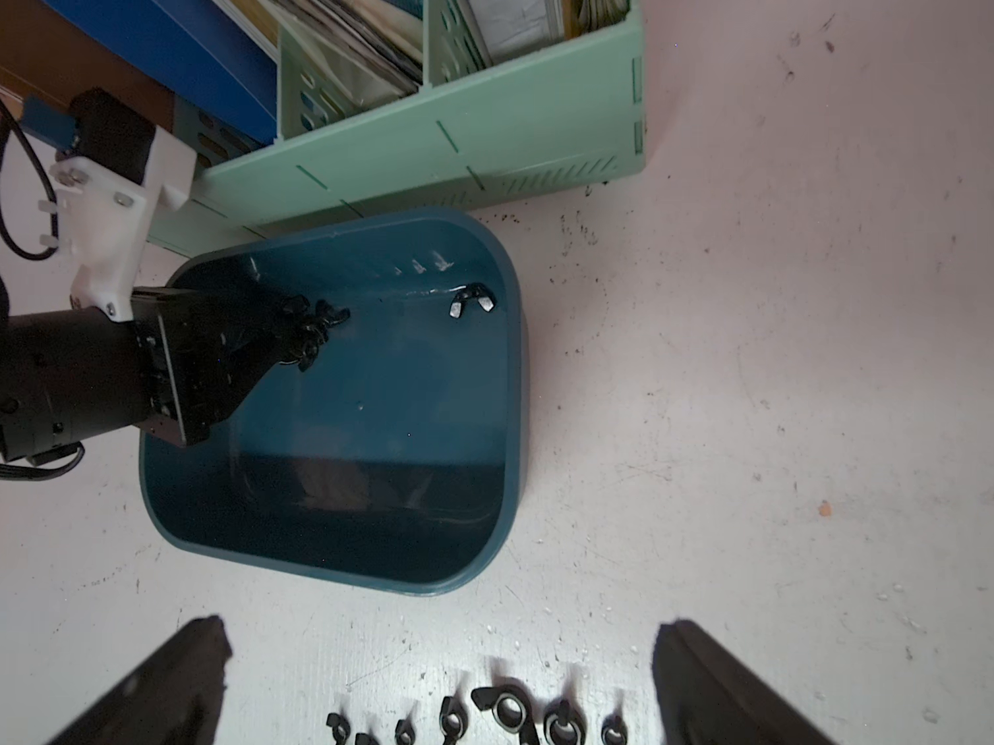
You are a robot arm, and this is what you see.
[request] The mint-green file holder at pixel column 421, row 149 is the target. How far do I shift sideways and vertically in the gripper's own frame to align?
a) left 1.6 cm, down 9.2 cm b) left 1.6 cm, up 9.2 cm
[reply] b
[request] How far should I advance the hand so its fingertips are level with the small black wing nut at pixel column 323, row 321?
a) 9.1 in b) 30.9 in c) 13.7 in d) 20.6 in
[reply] a
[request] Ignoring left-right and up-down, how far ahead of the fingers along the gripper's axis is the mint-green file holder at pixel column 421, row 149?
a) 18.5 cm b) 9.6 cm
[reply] a
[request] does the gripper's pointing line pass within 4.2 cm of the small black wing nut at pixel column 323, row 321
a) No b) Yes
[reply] a
